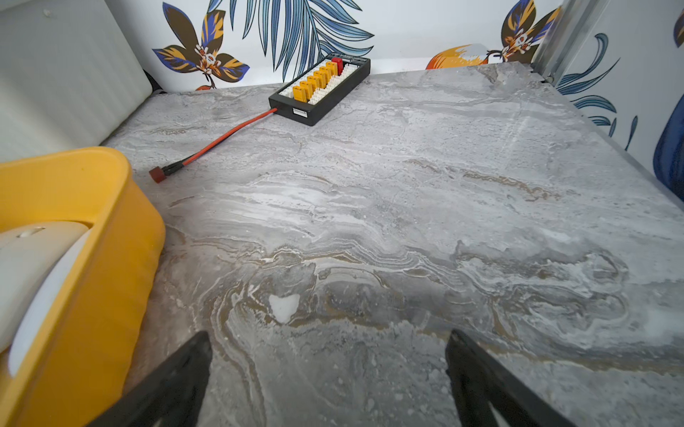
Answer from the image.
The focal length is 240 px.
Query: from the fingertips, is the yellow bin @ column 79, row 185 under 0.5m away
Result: yep
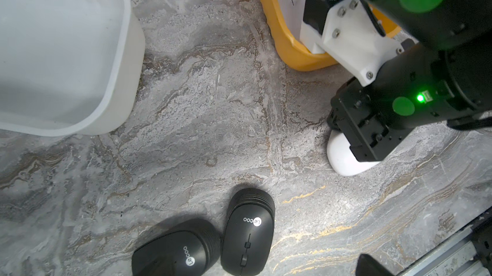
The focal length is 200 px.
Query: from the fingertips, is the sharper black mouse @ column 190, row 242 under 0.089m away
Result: nope
